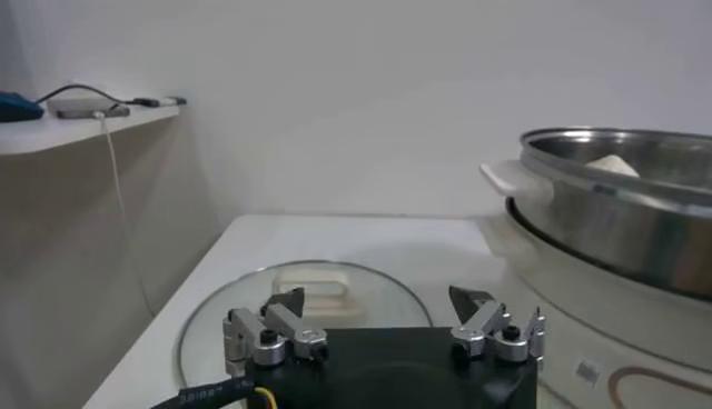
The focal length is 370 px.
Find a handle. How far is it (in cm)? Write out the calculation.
Pixel: (510, 178)
Edge pixels: (482, 173), (552, 185)
Apparent size = sqrt((552 - 482)^2 + (185 - 173)^2) = 71 px
True size ≈ 6.5 cm
Distance from the camera = focal length * true size / apparent size = 370 * 6.5 / 71 = 33.9 cm
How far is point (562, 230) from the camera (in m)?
0.303
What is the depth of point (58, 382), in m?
0.907
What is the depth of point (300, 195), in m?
0.733
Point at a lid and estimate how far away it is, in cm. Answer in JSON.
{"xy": [389, 308], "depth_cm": 46.1}
